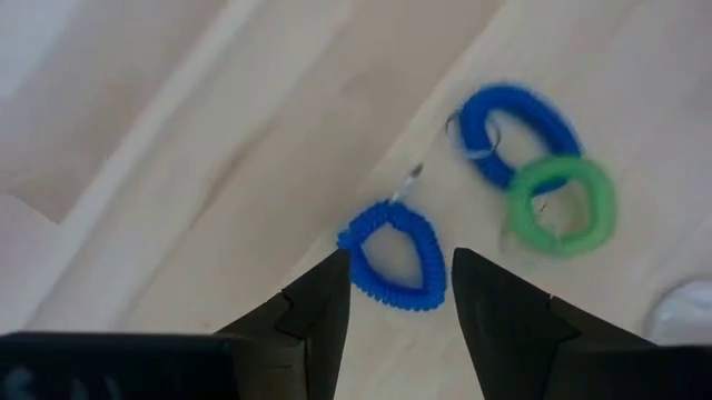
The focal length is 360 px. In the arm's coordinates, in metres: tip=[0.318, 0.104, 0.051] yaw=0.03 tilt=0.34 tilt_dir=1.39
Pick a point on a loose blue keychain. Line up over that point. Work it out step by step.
Loose blue keychain: at (392, 255)
Going straight down, the gripper lands at: (373, 243)
Offset right in the image ≈ 0.008 m
Offset up in the image ≈ -0.005 m
Image right, in the arm's axes = (cos(yaw), sin(yaw)) = (cos(0.03), sin(0.03)) = (1.000, 0.030)
Image up, in the arm's axes = (-sin(yaw), cos(yaw)) = (-0.030, 1.000)
Move = offset right × image right + offset up × image up = 0.008 × (1.000, 0.030) + (-0.005) × (-0.030, 1.000) = (0.008, -0.005) m
Target = tip + move = (0.318, 0.104) + (0.008, -0.005) = (0.326, 0.099) m
Length of the move = √(0.008² + (-0.005)²) = 0.009 m
Lined up to begin with (within 0.02 m)? 0.009 < 0.02, so yes
